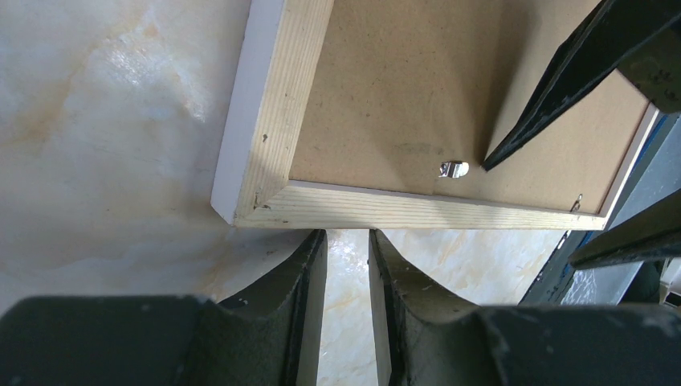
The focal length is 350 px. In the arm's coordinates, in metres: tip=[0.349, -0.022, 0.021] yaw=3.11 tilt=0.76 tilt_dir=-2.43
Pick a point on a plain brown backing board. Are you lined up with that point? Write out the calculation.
Plain brown backing board: at (431, 67)
Where the gripper would land, going straight down: (333, 228)
Offset right in the image ≈ 0.041 m
Offset up in the image ≈ 0.068 m
Image right, in the arm's axes = (cos(yaw), sin(yaw)) = (cos(3.11), sin(3.11)) = (-1.000, 0.032)
Image up, in the arm's axes = (-sin(yaw), cos(yaw)) = (-0.032, -1.000)
Move = offset right * image right + offset up * image up = 0.041 * (-1.000, 0.032) + 0.068 * (-0.032, -1.000) = (-0.043, -0.067) m
New position = tip + move = (0.349, -0.022) + (-0.043, -0.067) = (0.306, -0.089) m
Distance to move = sqrt((-0.043)^2 + (-0.067)^2) = 0.080 m
Lined up (within 0.02 m)? 0.080 >= 0.02, so no
